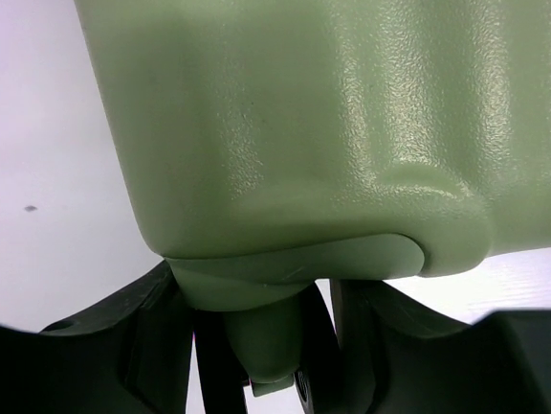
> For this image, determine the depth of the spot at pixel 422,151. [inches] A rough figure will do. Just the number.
4
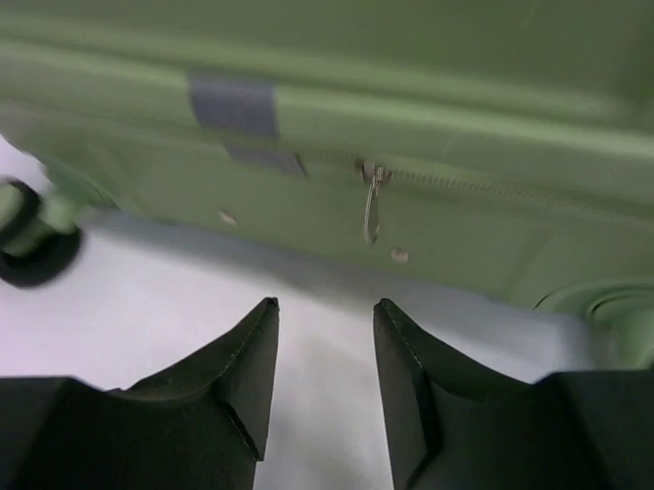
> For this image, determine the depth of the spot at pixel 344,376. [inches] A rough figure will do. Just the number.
8
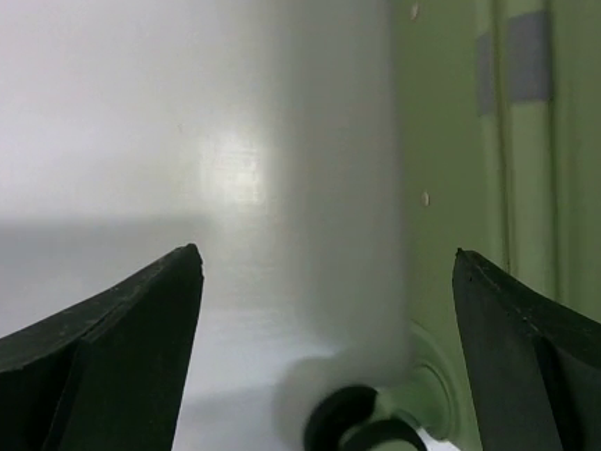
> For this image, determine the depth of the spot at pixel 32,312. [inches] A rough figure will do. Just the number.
10
